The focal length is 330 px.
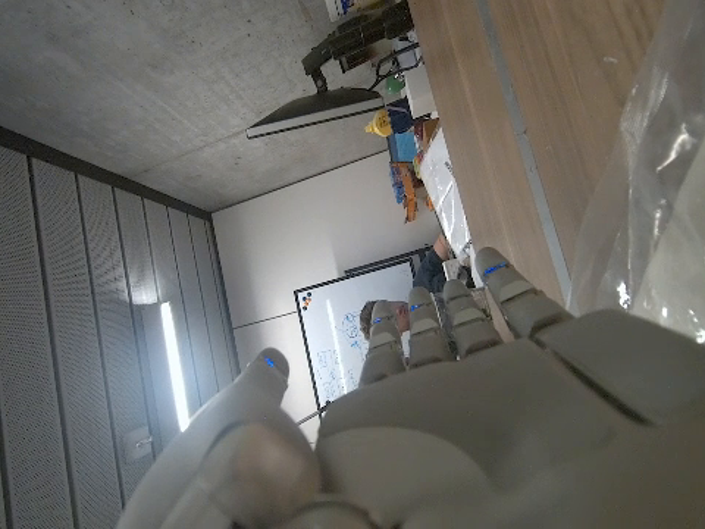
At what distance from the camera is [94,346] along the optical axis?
1417 mm

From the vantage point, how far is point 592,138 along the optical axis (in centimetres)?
17.2

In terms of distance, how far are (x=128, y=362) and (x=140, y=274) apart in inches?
18.00

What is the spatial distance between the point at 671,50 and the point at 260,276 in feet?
8.15

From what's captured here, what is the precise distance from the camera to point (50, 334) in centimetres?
126.0

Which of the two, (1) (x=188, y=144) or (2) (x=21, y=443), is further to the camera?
(1) (x=188, y=144)

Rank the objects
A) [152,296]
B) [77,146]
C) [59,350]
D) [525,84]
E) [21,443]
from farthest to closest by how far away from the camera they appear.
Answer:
1. [152,296]
2. [77,146]
3. [59,350]
4. [21,443]
5. [525,84]

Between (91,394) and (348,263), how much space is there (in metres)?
1.59

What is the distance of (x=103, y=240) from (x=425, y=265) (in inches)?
64.18

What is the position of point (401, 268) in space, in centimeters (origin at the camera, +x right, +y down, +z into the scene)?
(29.5, 2.5, 199.0)

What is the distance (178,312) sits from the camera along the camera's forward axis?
1956 millimetres

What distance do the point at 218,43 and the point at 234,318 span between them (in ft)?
5.62

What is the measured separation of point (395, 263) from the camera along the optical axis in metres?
2.00

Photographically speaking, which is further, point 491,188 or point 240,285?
point 240,285

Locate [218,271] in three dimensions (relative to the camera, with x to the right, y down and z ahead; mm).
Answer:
(-1043, 51, 2478)

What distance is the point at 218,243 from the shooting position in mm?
2551

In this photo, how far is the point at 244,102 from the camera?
154.7 cm

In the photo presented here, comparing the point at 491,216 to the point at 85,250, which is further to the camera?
the point at 85,250

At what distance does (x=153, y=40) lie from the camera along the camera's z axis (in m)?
1.14

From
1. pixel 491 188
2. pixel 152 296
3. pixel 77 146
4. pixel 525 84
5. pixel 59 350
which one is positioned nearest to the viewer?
pixel 525 84

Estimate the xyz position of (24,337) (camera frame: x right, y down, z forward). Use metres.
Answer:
(-1.245, 0.254, 1.172)

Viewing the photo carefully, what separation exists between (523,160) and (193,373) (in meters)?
2.13

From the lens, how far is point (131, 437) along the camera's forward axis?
143.3 centimetres
